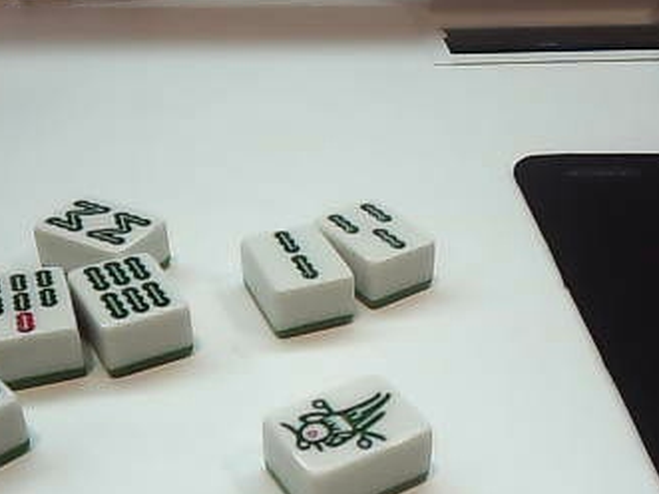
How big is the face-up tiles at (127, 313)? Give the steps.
True size ≈ 3.5 cm
Edges: (84, 328), (178, 296)
Size in pixels = sqrt((178 - 84)^2 + (328 - 296)^2) = 99 px
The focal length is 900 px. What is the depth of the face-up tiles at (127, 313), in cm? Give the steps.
Distance from the camera = focal length * true size / size in pixels = 900 * 3.5 / 99 = 31.8 cm
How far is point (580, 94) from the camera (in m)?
0.539
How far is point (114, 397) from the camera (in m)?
0.314
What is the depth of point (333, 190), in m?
0.439
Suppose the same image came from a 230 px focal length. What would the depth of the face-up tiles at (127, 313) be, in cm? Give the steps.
Distance from the camera = focal length * true size / size in pixels = 230 * 3.5 / 99 = 8.1 cm
